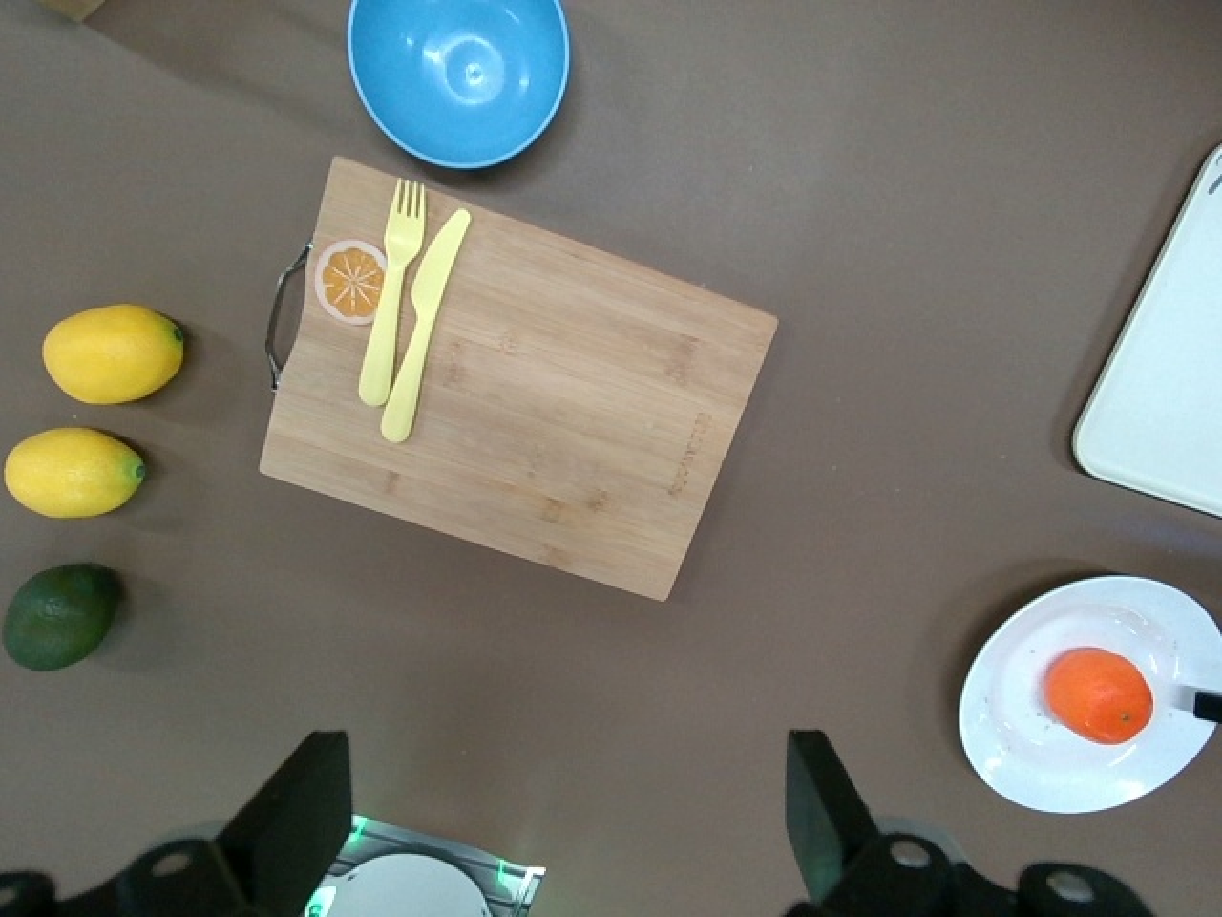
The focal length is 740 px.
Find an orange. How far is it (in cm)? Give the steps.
Position in the image: (1096, 692)
Edge pixels: (1079, 734), (1118, 655)
Size in pixels = sqrt((1118 - 1079)^2 + (734 - 655)^2) = 88 px
Physical size ≈ 7.2 cm
Depth = focal length * physical size / size in pixels = 740 * 7.2 / 88 = 60.5 cm
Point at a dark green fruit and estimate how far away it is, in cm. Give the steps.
Position in the image: (62, 612)
Edge pixels: (62, 566), (62, 667)
Size in pixels = 667 - 566 = 101 px
Physical size ≈ 7.4 cm
Depth = focal length * physical size / size in pixels = 740 * 7.4 / 101 = 54.2 cm
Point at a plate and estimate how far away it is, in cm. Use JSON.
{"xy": [1037, 763], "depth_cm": 65.0}
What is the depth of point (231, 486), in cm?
56.4
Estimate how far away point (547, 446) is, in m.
0.553
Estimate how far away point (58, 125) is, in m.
0.495
